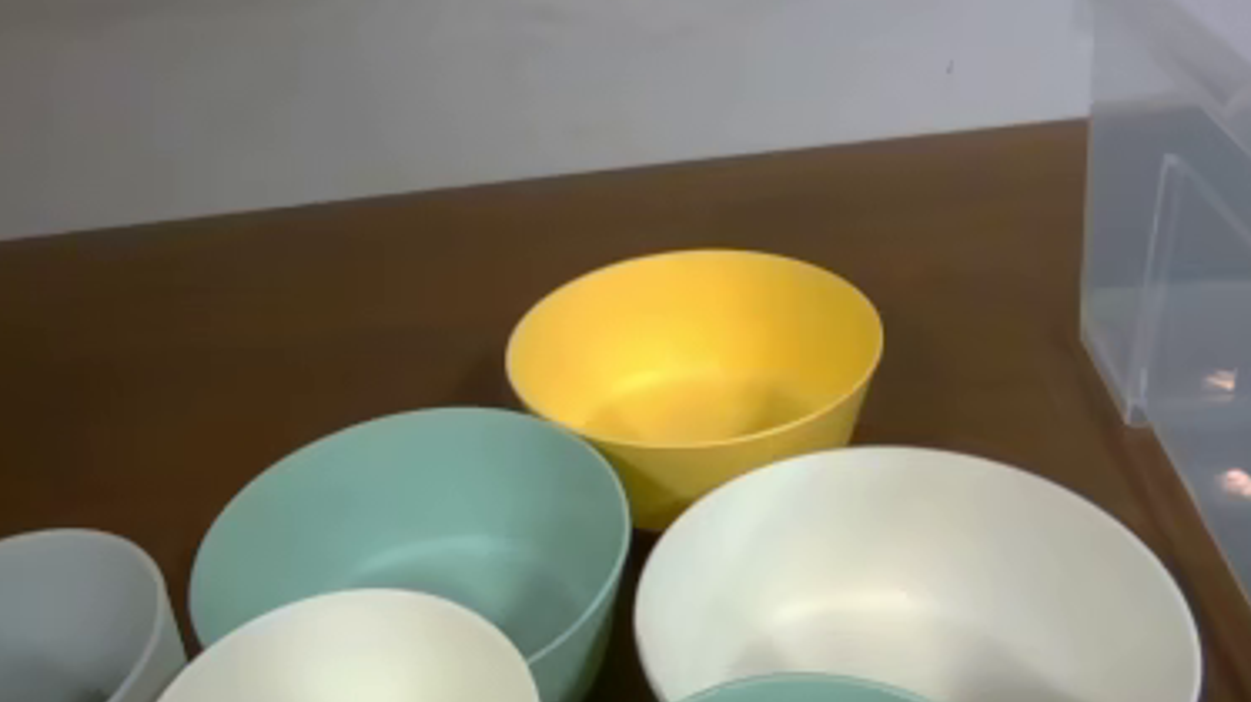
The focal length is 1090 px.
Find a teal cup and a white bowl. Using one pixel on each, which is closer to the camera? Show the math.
Teal cup: at (456, 503), depth ≈ 34.6 cm
White bowl: at (894, 566), depth ≈ 29.6 cm
Comparison: 29.6 < 34.6
Closer to the camera: white bowl
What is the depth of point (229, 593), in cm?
29.7
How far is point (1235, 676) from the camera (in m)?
0.270
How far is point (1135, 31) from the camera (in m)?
0.277
